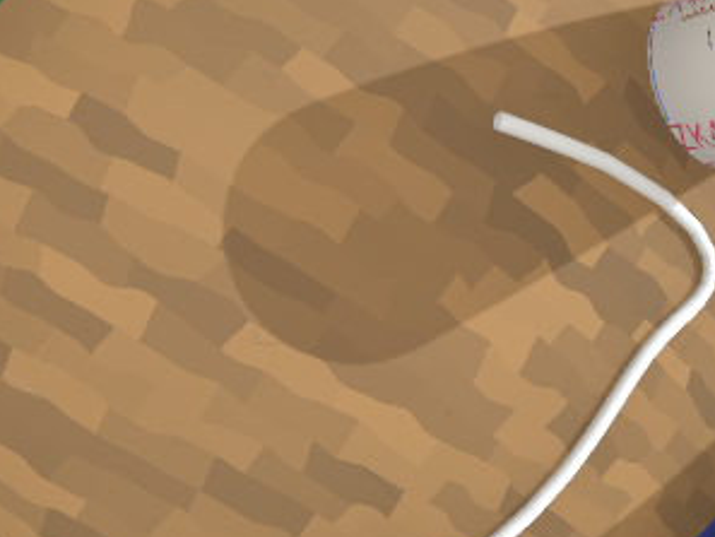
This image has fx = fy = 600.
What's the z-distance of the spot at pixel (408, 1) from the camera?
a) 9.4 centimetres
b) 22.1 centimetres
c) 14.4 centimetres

c

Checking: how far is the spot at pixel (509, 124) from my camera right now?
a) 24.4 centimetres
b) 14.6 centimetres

b

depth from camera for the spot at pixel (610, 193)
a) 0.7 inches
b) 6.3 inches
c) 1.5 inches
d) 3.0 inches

b

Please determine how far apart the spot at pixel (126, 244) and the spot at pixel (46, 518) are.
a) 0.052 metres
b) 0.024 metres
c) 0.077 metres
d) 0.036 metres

c

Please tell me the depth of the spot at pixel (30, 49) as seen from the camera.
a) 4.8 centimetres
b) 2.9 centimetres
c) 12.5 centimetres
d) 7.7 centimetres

c

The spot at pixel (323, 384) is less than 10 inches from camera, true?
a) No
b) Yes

b

